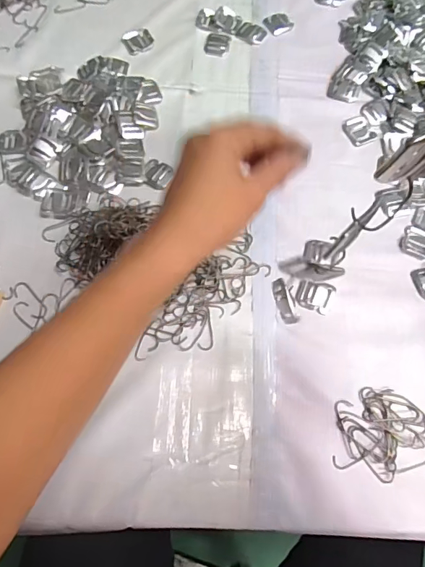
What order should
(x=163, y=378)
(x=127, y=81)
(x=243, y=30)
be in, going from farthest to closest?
(x=243, y=30), (x=127, y=81), (x=163, y=378)

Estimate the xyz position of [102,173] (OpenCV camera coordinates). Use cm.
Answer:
(-11.7, -11.7, 45.4)

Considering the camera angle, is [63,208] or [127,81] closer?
[63,208]

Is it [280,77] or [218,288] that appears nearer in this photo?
[218,288]

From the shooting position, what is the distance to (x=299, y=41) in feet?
1.83

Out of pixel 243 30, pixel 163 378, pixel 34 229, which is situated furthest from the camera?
pixel 243 30

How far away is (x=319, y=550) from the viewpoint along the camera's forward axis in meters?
0.42

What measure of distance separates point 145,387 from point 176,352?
1.60 inches

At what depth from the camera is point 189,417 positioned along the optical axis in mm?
373

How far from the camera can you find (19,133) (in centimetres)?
47.2

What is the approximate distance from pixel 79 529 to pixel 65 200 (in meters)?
0.30

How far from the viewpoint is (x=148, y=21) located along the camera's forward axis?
564mm

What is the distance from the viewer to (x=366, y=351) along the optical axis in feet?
1.29

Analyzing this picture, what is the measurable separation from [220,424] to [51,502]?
0.15 metres

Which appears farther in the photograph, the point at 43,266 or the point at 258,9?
the point at 258,9

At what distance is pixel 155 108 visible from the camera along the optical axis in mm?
492

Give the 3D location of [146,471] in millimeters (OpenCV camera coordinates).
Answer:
(-55, 156, 353)

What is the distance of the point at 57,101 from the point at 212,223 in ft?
1.11

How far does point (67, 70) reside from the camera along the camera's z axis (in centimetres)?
50.9

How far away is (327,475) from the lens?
0.35 m

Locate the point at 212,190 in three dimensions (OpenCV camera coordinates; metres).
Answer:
(0.000, -0.053, 0.244)

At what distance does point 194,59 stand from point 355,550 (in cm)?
57.8
